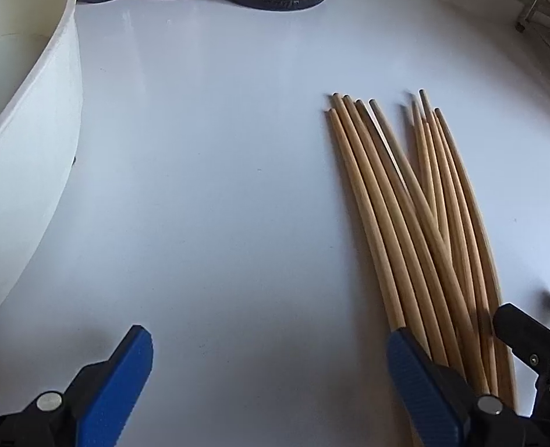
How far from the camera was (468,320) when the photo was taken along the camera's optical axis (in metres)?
0.145

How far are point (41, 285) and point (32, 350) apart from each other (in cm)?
3.1

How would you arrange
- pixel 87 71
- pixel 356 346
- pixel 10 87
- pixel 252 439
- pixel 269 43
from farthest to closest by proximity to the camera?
pixel 269 43 → pixel 87 71 → pixel 10 87 → pixel 356 346 → pixel 252 439

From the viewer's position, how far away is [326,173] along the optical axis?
0.187m

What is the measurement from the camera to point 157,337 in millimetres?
139

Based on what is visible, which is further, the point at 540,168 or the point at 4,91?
the point at 540,168

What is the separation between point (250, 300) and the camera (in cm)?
15.1

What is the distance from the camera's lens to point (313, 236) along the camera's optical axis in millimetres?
169

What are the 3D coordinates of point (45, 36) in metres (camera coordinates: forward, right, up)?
(0.190, -0.162, 0.135)

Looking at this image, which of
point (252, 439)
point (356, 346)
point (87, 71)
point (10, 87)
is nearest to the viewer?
point (252, 439)

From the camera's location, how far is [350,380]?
0.139m

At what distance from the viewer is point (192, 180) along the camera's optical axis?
0.176 m

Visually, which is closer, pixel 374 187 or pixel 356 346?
pixel 356 346

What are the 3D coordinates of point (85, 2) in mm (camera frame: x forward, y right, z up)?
(261, -182, 217)

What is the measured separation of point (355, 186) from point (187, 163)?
8.8 centimetres

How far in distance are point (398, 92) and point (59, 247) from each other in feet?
0.758

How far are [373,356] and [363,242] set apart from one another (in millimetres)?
55

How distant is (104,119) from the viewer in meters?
0.191

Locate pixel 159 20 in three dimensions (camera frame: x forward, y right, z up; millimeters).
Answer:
(245, -92, 166)

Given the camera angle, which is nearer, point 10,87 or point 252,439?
point 252,439

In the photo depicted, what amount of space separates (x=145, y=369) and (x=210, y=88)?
0.168 m

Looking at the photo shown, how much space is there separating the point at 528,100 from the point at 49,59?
363 mm

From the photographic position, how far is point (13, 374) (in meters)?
0.120
